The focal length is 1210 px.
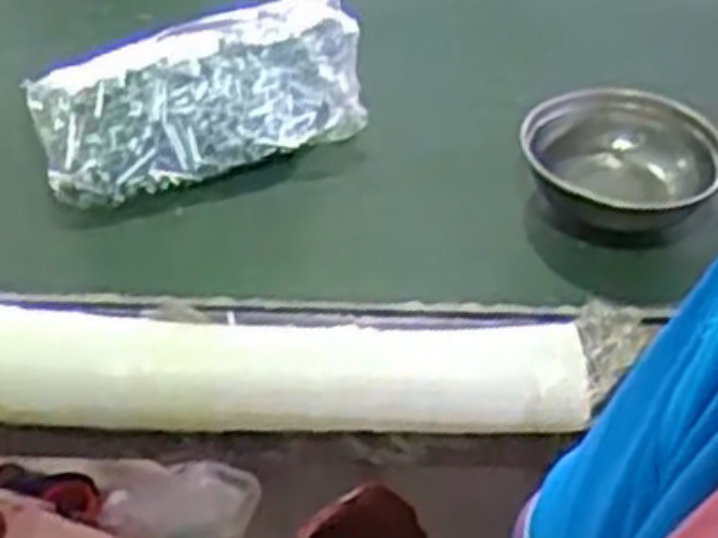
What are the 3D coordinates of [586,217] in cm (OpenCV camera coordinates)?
(17.0, -3.8, 89.9)

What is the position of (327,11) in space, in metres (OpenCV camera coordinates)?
(-0.027, -0.221, 1.039)

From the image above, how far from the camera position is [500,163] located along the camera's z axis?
3.605 feet

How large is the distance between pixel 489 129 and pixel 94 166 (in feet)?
1.263

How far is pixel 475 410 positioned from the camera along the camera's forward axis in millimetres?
782

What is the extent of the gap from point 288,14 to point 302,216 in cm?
18.5

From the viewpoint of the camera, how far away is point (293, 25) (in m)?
1.025

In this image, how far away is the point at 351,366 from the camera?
2.617ft

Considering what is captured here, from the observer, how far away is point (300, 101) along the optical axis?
103.0cm

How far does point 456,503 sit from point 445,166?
1.797ft

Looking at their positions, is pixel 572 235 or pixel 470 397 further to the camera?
pixel 572 235

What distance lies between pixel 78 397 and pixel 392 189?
0.338m

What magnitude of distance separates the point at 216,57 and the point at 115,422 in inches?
13.50

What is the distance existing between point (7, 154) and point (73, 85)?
0.433 ft

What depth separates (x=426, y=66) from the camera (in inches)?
48.80

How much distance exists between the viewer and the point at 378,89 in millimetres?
1188

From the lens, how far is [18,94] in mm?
1109

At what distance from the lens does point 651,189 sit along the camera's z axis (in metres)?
0.932

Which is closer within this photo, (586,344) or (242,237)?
(586,344)

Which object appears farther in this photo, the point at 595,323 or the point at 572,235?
the point at 572,235

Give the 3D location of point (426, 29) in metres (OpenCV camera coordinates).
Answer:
(0.071, -0.255, 1.280)

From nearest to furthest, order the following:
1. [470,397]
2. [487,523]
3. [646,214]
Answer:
1. [470,397]
2. [646,214]
3. [487,523]

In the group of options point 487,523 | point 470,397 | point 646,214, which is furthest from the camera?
point 487,523
